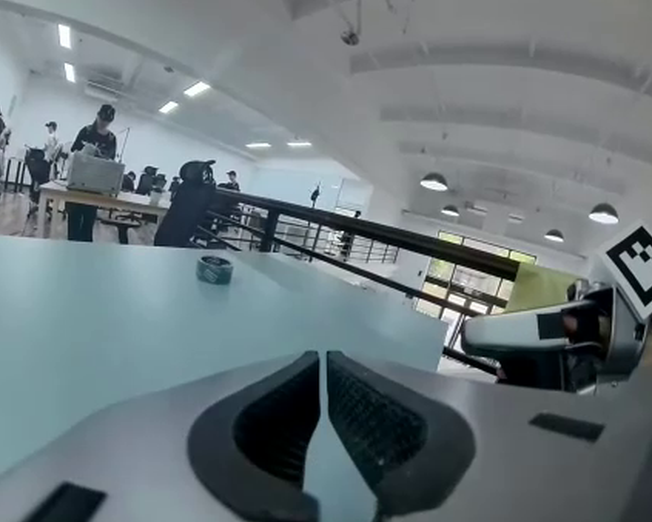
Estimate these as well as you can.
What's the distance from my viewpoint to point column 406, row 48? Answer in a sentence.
The camera is 2.48 m from point column 406, row 48.

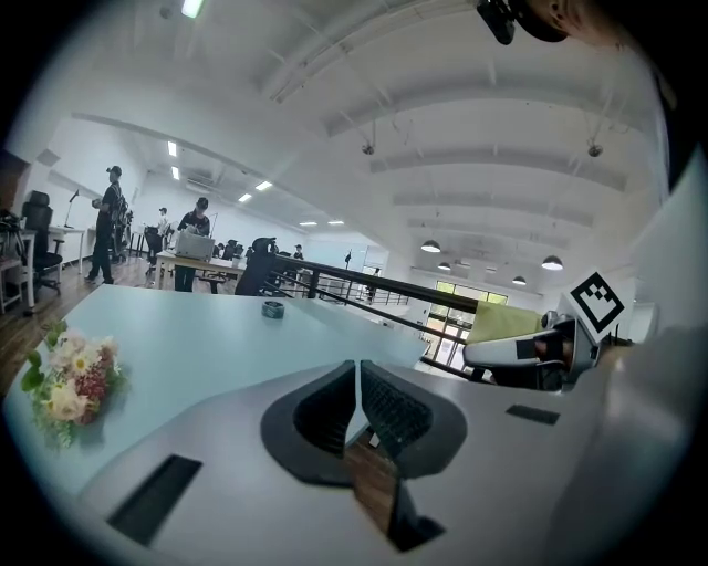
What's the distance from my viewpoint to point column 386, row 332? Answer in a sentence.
The camera is 0.81 m from point column 386, row 332.

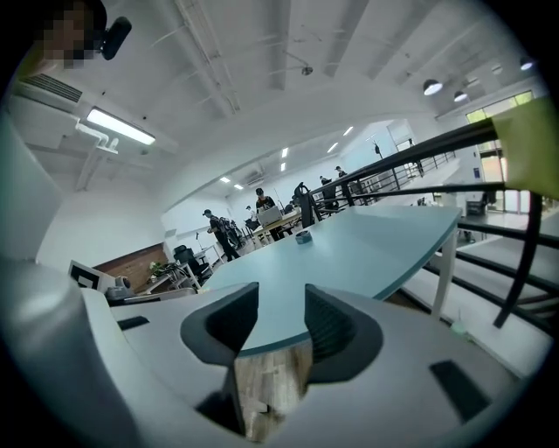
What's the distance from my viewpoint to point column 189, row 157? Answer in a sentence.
The camera is 2.54 m from point column 189, row 157.

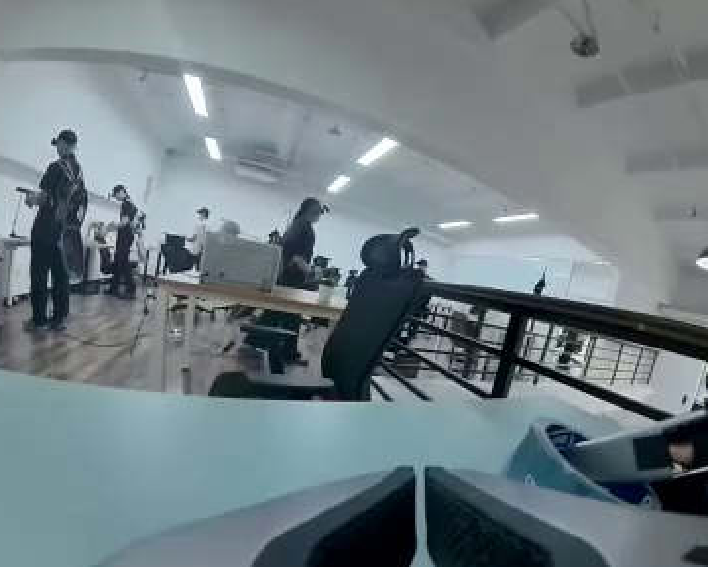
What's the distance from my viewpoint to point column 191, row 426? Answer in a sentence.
The camera is 0.28 m from point column 191, row 426.

